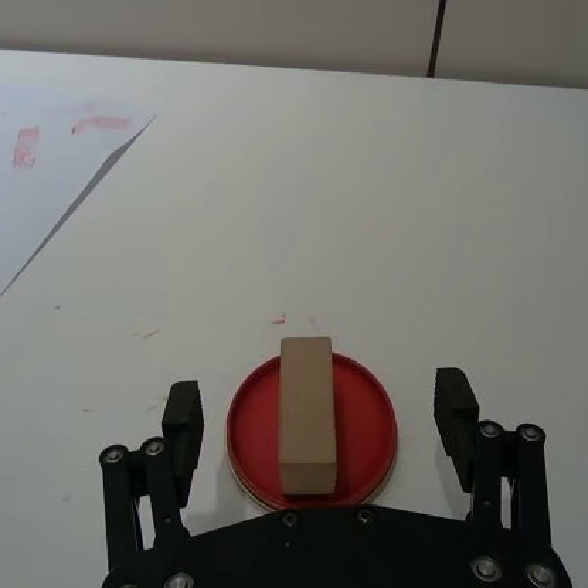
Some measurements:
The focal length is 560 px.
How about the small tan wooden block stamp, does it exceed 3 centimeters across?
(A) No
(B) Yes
A
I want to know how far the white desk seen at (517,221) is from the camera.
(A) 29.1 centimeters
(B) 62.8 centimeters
A
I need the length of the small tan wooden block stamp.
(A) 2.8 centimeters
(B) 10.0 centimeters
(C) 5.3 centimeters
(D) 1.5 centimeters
C
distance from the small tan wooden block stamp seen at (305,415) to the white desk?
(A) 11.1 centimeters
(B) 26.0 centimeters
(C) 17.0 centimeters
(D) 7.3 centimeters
C
